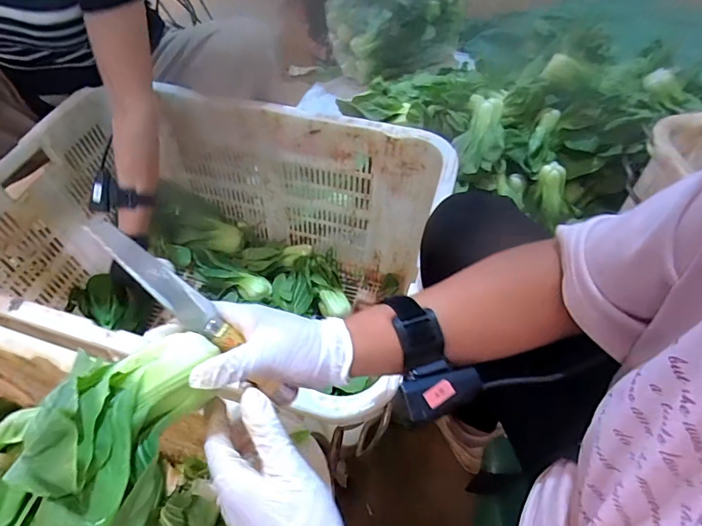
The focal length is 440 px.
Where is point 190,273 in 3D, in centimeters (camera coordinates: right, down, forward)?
(-33.9, 2.3, 91.0)

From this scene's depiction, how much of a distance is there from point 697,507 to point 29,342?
1.887 feet

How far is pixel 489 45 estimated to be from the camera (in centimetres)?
153.8

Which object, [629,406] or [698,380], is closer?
[698,380]

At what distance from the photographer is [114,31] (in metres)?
0.614

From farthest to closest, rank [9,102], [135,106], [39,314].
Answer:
[9,102] > [135,106] > [39,314]

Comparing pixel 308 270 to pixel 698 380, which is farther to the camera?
pixel 308 270

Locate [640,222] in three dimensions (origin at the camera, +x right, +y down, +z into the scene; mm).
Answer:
(199, -28, 314)

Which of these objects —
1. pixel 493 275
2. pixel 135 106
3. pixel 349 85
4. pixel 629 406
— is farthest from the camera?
pixel 349 85

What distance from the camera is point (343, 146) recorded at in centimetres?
74.0

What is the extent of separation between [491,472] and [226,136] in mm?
683

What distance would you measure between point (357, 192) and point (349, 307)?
0.733ft

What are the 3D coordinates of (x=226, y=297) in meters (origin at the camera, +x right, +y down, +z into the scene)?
(-0.252, 0.069, 0.875)

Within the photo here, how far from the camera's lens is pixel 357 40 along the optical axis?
128.6 cm

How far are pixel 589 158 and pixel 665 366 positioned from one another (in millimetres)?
755

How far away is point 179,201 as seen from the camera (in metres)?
0.908

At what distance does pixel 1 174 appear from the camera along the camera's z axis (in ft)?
2.086

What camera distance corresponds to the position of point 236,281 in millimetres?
869

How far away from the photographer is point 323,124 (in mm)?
710

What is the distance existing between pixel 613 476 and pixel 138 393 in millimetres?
298

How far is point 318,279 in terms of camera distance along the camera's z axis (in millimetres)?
859

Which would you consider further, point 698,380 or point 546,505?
point 546,505

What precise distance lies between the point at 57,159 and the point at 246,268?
0.380 m
